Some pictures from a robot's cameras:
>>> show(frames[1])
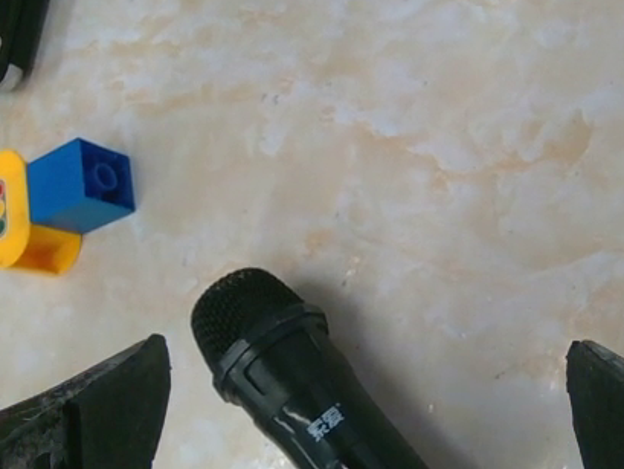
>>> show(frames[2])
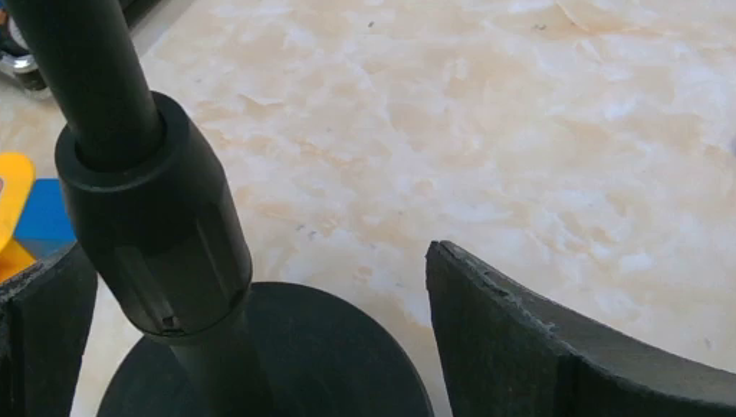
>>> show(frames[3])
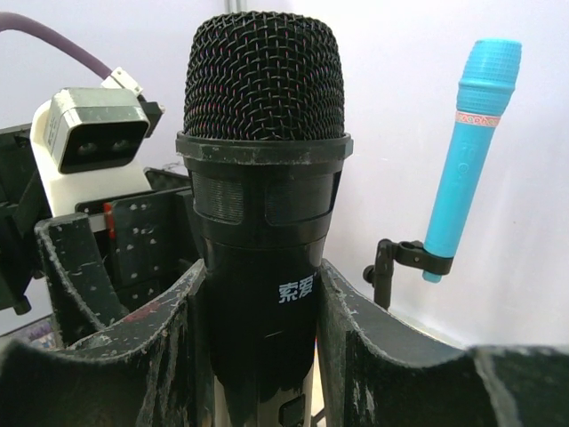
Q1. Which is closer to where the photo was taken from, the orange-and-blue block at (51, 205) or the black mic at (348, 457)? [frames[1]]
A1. The black mic

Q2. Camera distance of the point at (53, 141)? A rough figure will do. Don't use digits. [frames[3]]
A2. Nineteen centimetres

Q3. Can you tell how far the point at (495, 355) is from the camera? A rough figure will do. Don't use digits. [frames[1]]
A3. Twenty-four centimetres

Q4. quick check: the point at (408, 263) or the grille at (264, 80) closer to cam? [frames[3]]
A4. The grille at (264, 80)

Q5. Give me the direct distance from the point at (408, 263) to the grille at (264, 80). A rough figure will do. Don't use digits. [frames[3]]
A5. Thirty-six centimetres

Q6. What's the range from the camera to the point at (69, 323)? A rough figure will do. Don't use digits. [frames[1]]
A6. Thirty-six centimetres

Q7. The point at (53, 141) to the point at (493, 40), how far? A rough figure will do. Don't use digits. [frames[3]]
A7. Thirty-four centimetres

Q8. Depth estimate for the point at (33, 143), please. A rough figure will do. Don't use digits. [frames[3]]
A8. Twenty-one centimetres

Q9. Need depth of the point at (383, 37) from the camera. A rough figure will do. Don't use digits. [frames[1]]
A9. Twenty-nine centimetres

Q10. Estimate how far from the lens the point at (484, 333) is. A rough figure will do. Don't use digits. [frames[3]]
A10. Fifty-four centimetres

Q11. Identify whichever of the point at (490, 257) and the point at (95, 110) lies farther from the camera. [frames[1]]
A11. The point at (95, 110)

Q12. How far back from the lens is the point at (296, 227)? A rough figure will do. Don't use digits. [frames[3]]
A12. Ten centimetres

